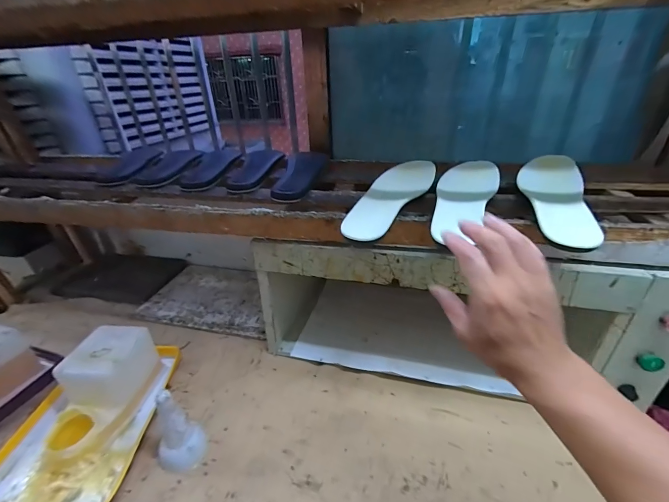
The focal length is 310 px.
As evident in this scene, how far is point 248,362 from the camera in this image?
0.66m

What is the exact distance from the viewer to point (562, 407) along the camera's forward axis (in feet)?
0.82

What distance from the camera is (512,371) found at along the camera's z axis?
0.905 ft

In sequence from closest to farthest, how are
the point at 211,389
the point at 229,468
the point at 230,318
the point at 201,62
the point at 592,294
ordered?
the point at 592,294
the point at 229,468
the point at 211,389
the point at 230,318
the point at 201,62

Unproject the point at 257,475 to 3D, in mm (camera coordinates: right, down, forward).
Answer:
(-118, 345, 481)

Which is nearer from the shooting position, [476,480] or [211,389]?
[476,480]

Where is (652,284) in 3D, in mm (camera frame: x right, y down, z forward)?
(424, 44, 419)

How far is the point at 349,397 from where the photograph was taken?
58.8cm

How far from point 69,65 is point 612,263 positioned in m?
1.88

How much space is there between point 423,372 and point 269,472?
1.061ft

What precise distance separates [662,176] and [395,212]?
559 mm

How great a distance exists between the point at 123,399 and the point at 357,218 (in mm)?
520

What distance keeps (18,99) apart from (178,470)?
1.62 metres

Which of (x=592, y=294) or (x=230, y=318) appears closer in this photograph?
(x=592, y=294)

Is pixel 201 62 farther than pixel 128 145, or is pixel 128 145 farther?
pixel 128 145

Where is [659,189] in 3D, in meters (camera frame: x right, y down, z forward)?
(0.533, -0.101, 0.515)

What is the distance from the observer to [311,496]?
0.46 meters

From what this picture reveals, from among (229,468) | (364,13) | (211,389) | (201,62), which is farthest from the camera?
(201,62)

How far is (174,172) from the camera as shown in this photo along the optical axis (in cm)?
67.3

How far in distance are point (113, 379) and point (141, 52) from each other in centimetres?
109.9

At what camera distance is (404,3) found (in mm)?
522

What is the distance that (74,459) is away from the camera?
1.587 ft

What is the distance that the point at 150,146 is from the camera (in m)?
1.29
